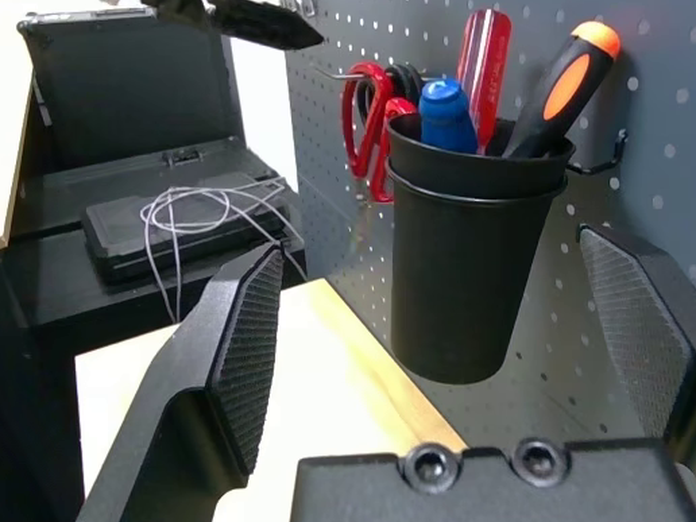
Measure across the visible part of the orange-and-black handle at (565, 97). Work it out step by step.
Real size: about 2.0 cm
Edges: (540, 80), (581, 108)
Size in the image = sqrt((581 - 540)^2 + (108 - 80)^2) = 50 px
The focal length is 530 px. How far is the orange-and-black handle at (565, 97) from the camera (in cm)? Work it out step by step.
Distance = focal length * real size / size in the image = 530 * 2.0 / 50 = 21.2 cm
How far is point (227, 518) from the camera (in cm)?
38.0
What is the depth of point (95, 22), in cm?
108.2
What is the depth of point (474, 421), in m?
0.411
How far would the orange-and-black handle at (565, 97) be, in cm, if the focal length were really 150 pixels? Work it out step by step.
Distance = focal length * real size / size in the image = 150 * 2.0 / 50 = 6.0 cm
